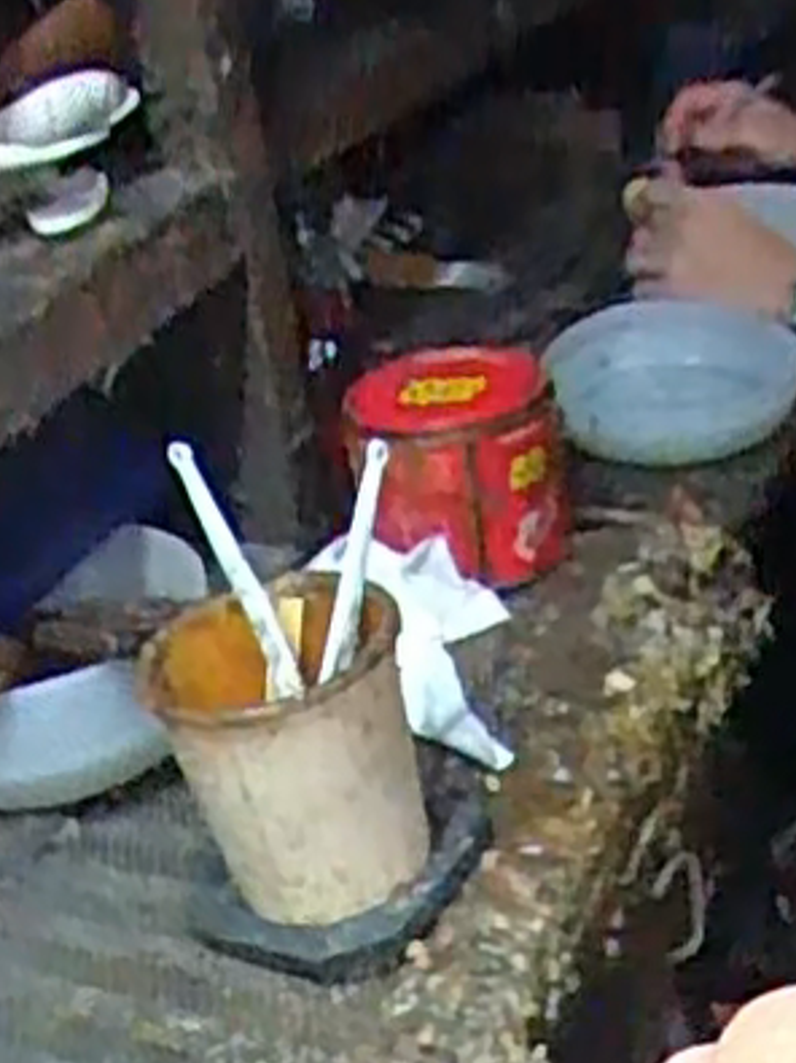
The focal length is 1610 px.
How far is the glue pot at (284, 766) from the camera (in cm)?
59.7
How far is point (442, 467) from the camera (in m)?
0.76
